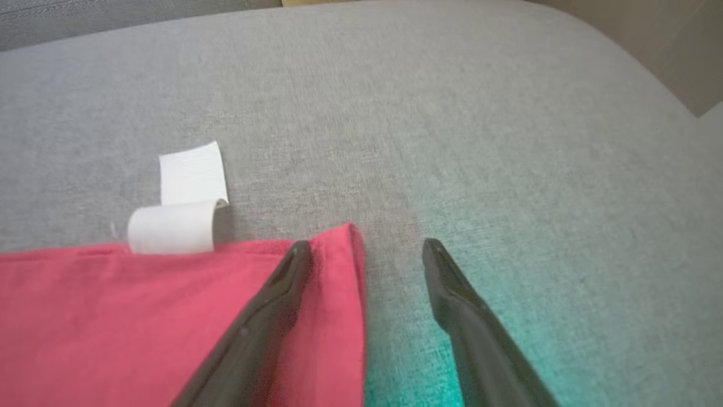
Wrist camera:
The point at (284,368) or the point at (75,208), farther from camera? The point at (75,208).
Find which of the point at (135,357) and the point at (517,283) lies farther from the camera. The point at (517,283).
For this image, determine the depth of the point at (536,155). 13.7 cm.
